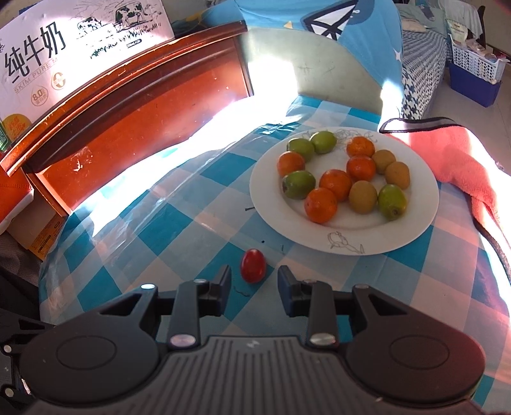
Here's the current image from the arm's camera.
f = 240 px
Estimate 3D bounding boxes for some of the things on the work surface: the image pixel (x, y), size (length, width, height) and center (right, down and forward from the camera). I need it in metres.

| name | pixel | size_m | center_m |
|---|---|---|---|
| red cherry tomato | [253, 264] | [0.025, 0.020, 0.017] | [-0.001, 0.050, 0.191] |

